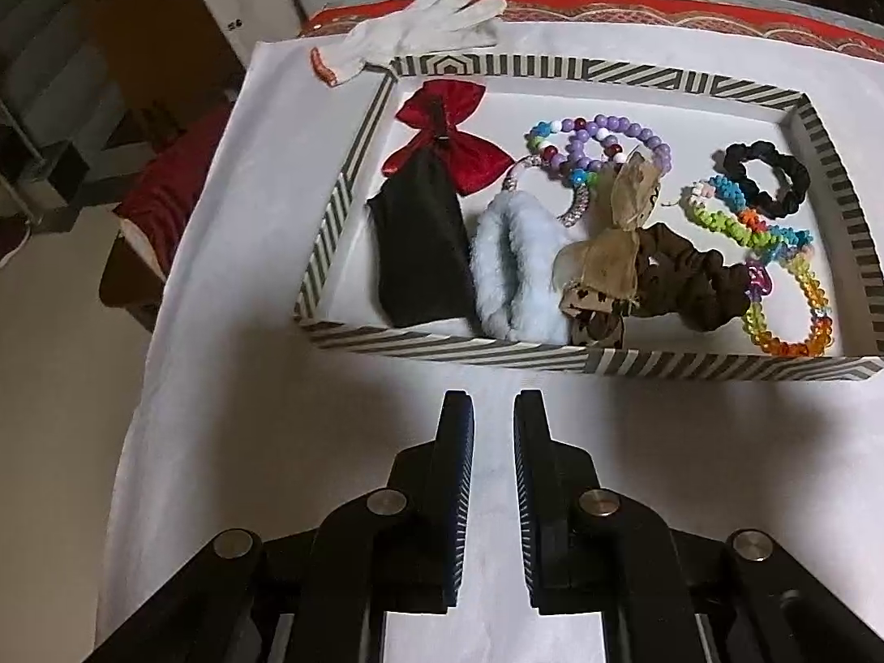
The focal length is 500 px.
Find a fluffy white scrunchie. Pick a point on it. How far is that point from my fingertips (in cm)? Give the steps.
Where the fingertips would meet: at (495, 407), depth ≈ 13.1 cm
Fluffy white scrunchie: at (519, 240), depth ≈ 23.7 cm
Ahead = object depth - fingertip depth = 23.7 - 13.1 = 10.6 cm
Right of the fingertips ≈ 1.1 cm
Down from the fingertips ≈ -5.2 cm
Distance = √(ahead² + right² + down²) = √(10.6² + 1.1² + (-5.2)²) = 11.9 cm
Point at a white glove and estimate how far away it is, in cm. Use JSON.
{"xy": [443, 20], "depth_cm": 43.1}
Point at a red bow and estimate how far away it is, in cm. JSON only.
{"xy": [443, 101], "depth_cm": 34.0}
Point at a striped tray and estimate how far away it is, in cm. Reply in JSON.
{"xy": [866, 324], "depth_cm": 23.6}
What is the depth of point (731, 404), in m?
0.237
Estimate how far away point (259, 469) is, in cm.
22.8
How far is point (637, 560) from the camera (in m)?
0.062
